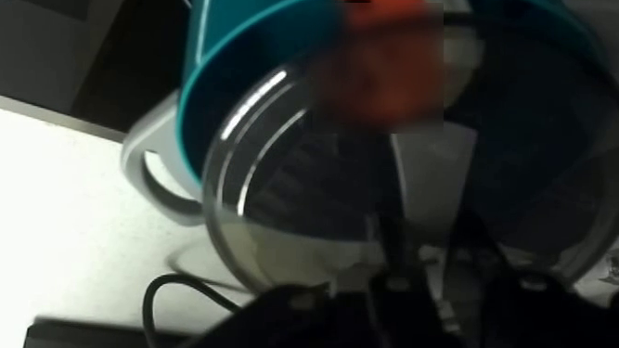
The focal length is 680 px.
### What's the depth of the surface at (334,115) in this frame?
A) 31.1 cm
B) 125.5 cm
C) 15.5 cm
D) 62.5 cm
C

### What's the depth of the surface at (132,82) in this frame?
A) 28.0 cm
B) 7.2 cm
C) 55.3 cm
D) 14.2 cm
A

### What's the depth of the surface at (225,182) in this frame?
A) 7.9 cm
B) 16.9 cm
B

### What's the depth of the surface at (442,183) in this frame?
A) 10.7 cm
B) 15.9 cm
B

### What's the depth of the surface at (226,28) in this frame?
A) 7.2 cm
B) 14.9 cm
B

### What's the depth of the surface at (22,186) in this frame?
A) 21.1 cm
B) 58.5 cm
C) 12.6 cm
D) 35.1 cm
D

